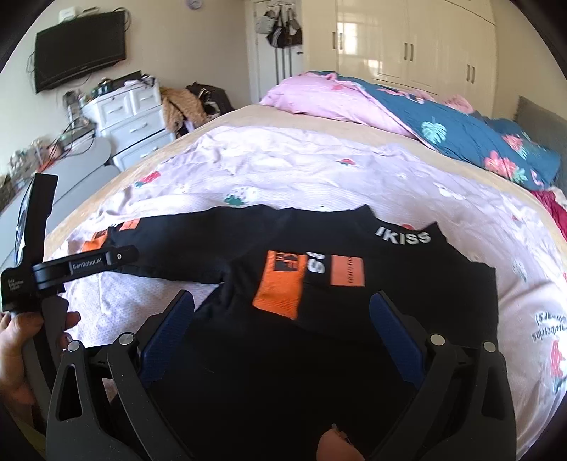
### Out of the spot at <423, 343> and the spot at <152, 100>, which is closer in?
The spot at <423, 343>

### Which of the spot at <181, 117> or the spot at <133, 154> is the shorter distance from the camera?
The spot at <133, 154>

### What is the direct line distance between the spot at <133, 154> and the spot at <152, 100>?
Roughly 43.7 centimeters

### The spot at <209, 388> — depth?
Roughly 15.6 centimeters

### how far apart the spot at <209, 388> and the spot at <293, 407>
Roughly 7.9 centimeters

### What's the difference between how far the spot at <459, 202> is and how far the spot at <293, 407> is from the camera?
Roughly 23.4 centimeters

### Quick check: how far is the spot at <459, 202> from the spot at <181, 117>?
Roughly 171.3 centimeters

